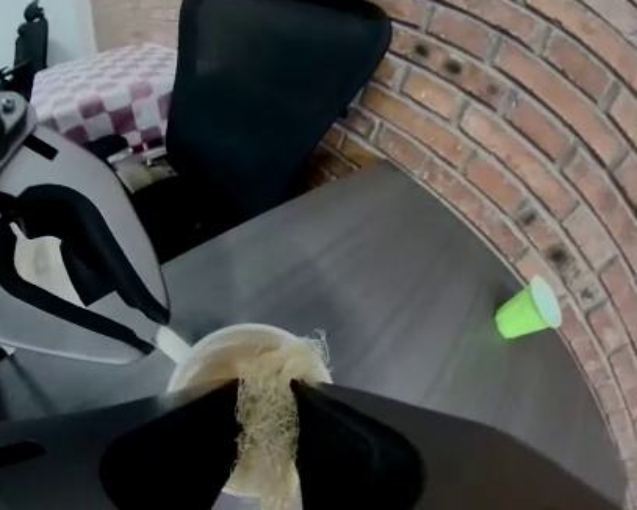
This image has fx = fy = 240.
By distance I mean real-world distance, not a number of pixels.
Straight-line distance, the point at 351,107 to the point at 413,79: 0.154 m.
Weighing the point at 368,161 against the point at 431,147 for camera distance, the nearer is the point at 431,147.
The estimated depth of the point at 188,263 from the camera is 0.233 m.
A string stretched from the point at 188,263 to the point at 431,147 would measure 0.492 m.
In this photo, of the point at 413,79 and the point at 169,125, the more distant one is the point at 169,125.
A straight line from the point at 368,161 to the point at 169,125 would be 0.600 m long.
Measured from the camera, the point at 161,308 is 0.110 m away.
